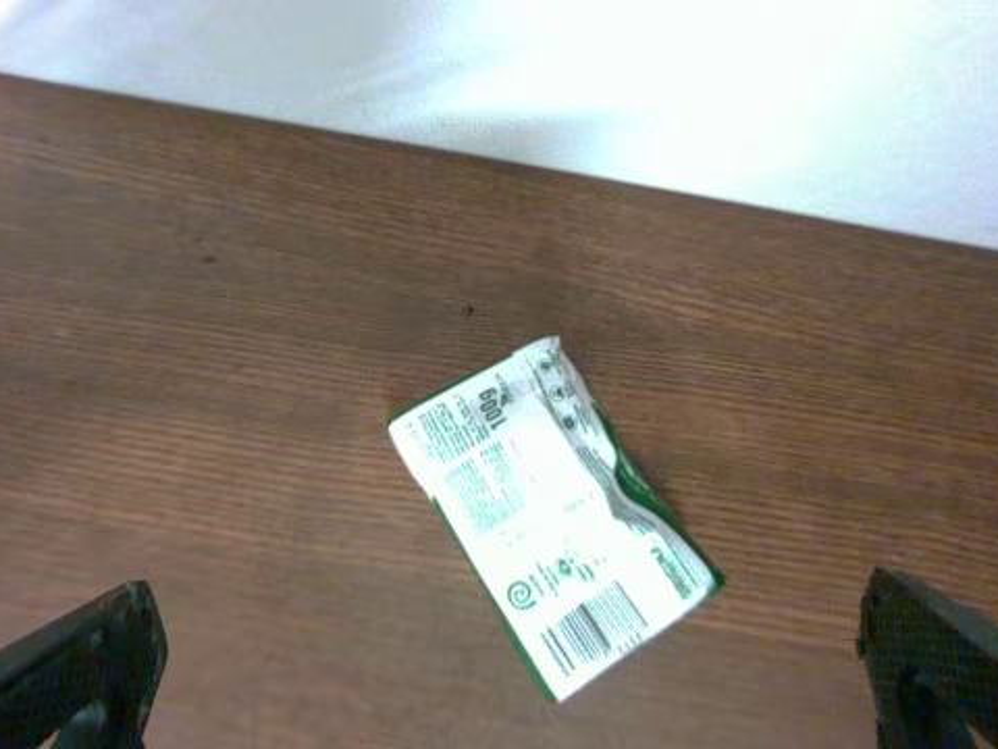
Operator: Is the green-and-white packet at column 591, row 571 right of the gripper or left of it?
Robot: right
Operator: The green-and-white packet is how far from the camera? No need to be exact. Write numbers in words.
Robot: seventeen centimetres
